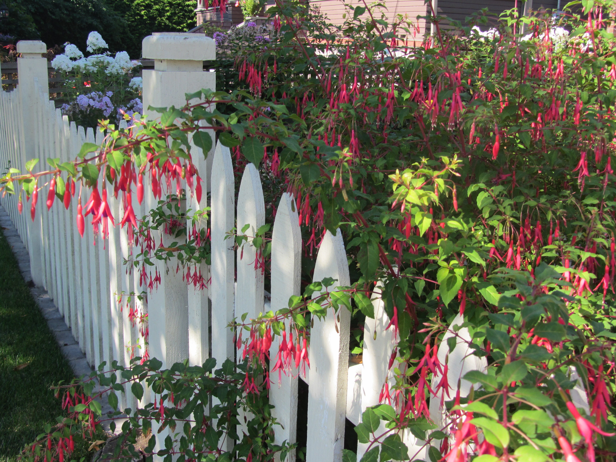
Is the white fence post near 167,94 small enough across to fit a 1.3 feet opening? (Y/N) -> Y
Depth of the white fence post near 167,94 from the viewer? -> approx. 5.7 feet
Need the fence post cap near 179,47's length. -> approx. 0.5 feet
What depth does the camera see the fence picket near 201,268 at? -> approx. 6.0 feet
